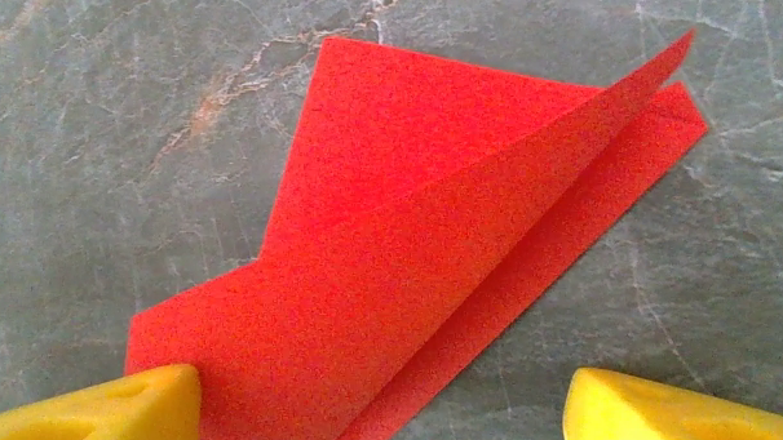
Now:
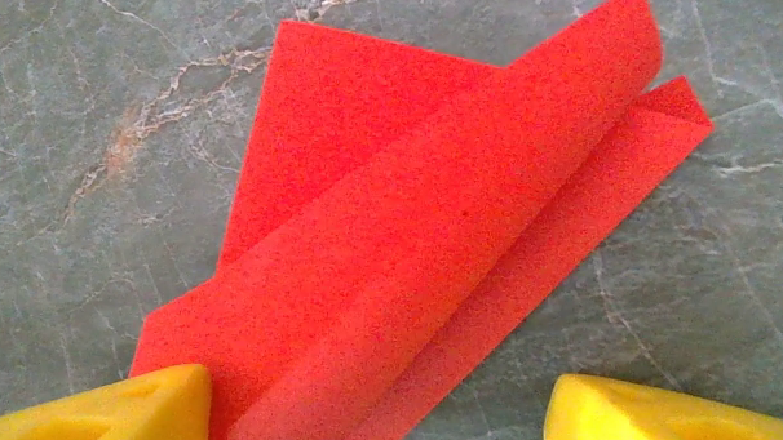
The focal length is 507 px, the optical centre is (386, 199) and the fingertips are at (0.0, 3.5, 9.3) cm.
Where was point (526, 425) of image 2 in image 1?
[546, 405]
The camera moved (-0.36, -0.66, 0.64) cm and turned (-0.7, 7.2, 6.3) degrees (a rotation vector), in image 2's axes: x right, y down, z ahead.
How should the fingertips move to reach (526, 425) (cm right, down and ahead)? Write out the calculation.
Match in image 1: (546, 405)
Lens distortion: small
Without the rotation = (546, 405) rotated by (0.7, -7.2, -6.3) degrees = (498, 377)
Disparity in y = 377 - 425 = -48 px
Pixels from centre = 377 - 199 = 178 px
Depth = (focal length * move down - pixels from centre * move ahead) / disparity = (507 * (-0.66) - 178 * 0.64) / (-48) = (-334.62 - 113.92) / (-48) = -448.54 / (-48) = 9.3 cm
Right of the camera = (x - centre x) * depth / focal length = (526 - 386) * 9.3 / 507 = 2.6 cm
Down from the camera = (y - centre y) * depth / focal length = (425 - 199) * 9.3 / 507 = 4.1 cm
Offset = (right, down, depth) - fingertips = (2.6, 4.1, 9.3) - (0.0, 3.5, 9.3) = (2.6, 0.6, 0.0) cm
Between the fingers? maybe
